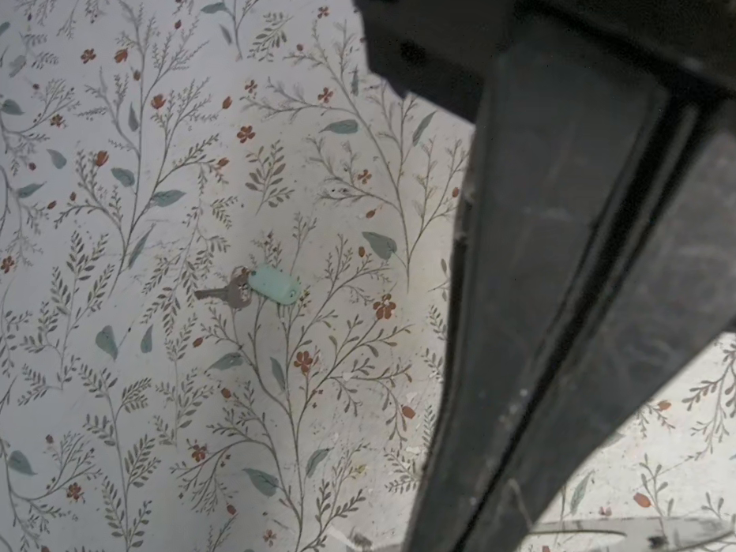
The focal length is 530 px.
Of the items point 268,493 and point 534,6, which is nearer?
point 534,6

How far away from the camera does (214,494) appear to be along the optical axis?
1.343 ft

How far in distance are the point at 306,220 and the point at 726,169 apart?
0.415m

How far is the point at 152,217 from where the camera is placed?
51.4 centimetres

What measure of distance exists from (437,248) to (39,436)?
0.369 m

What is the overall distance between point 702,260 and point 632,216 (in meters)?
0.010

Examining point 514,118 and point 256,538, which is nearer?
point 514,118

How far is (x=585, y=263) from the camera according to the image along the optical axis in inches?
2.68

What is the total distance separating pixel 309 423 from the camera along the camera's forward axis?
15.93 inches

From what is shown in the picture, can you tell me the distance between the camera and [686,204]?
0.204ft

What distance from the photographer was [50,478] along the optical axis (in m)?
0.457

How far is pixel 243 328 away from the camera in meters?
0.449

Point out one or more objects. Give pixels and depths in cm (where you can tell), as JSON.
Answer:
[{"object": "keyring", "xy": [619, 528]}, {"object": "mint-tagged key", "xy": [269, 285], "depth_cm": 45.1}]

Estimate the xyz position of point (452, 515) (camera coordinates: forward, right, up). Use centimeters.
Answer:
(7.4, 1.3, -3.3)

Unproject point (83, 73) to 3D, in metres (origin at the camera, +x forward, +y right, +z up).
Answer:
(0.599, -0.281, 0.185)

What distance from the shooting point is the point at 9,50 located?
64.4cm

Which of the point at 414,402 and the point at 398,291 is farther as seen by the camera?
the point at 398,291

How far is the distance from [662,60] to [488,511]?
0.059 meters
